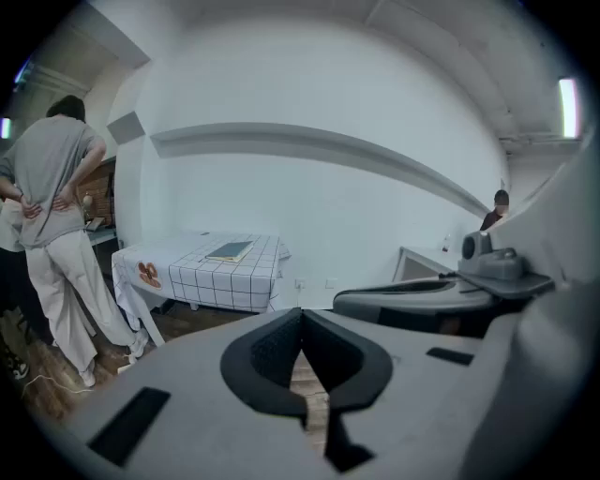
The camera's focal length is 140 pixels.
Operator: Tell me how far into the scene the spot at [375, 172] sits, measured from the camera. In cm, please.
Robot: About 97.5cm.
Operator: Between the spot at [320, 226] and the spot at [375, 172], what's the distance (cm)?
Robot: Looks like 62.4cm.
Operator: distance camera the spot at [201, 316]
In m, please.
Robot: Estimated at 1.020m.
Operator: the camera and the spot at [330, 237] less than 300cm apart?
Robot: yes
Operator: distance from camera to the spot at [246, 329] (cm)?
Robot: I'd say 6.5cm.
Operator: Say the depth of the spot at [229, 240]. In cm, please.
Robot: Roughly 79.3cm from the viewpoint.
